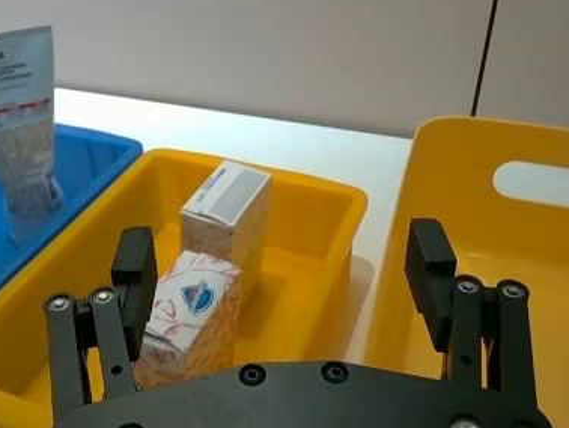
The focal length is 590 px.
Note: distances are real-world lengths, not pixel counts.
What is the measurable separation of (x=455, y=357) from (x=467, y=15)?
46.5 centimetres

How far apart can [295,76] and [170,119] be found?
5.78 inches

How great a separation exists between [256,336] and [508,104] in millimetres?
349

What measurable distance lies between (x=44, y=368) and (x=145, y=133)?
1.012 feet

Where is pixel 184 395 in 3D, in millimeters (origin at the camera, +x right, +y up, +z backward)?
(-20, -35, -118)

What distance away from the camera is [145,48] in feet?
2.144

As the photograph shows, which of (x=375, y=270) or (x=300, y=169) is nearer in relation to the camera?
(x=375, y=270)

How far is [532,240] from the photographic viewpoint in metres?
0.458

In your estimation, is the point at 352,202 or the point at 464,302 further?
the point at 352,202

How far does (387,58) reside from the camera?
0.586 metres

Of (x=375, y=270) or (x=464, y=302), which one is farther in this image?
(x=375, y=270)

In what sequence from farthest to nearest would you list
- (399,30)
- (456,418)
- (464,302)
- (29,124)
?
(399,30) > (29,124) > (464,302) > (456,418)

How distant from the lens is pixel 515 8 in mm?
519

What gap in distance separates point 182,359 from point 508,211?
0.289 m

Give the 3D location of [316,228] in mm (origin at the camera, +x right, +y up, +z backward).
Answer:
(24, -10, -451)

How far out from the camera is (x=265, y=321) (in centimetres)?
41.6

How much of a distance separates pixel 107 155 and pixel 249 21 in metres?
0.221

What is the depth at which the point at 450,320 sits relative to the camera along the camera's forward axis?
0.501 feet

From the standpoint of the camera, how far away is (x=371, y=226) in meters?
0.508

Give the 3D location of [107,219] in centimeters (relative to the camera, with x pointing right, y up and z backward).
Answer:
(-12.5, -0.3, -41.3)

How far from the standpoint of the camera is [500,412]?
0.373 ft

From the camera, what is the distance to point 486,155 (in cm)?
42.4

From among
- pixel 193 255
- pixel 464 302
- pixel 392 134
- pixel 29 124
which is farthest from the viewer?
pixel 392 134
